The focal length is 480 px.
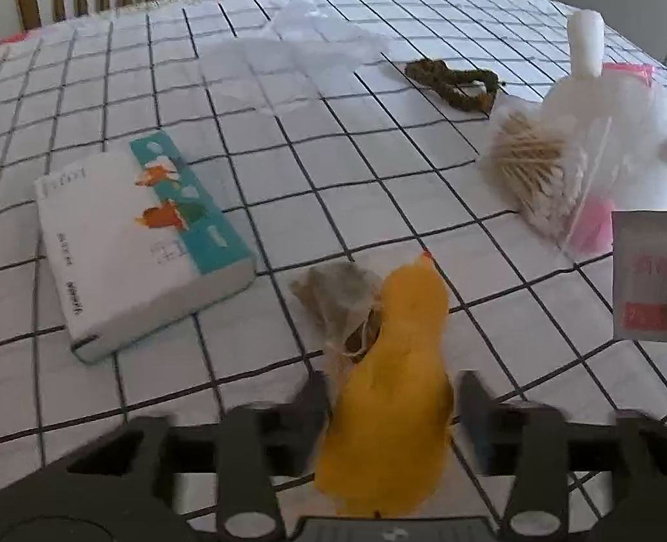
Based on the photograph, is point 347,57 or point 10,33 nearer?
point 347,57

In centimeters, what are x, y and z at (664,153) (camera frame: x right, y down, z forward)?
(17.6, -6.4, 21.2)

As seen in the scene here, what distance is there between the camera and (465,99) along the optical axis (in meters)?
0.33

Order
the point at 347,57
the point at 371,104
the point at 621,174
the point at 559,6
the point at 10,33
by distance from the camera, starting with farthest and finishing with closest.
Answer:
the point at 10,33 → the point at 559,6 → the point at 347,57 → the point at 371,104 → the point at 621,174

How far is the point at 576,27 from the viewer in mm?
228

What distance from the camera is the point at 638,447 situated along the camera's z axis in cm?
7.0

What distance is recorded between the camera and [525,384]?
193mm

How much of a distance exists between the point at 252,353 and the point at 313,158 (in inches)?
5.28

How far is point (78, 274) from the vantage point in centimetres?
18.7

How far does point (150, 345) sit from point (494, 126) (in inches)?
8.97

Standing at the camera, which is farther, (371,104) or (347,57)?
(347,57)

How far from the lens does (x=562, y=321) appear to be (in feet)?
0.71

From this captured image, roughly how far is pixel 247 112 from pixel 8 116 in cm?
19.8

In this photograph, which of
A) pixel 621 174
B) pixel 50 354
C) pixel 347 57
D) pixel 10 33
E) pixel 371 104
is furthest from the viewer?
pixel 10 33

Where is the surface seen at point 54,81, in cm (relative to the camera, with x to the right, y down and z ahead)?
(-23.9, -15.4, 33.5)

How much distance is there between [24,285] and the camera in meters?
0.21

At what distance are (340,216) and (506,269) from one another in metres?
0.09

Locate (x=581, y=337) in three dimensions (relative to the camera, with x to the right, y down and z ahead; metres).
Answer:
(0.119, 0.032, 0.210)

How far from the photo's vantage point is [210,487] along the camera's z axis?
0.510 feet

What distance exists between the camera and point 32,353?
0.605 ft

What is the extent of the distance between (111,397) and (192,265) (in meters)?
0.06

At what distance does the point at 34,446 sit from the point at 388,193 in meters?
0.22

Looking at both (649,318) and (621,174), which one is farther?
(621,174)
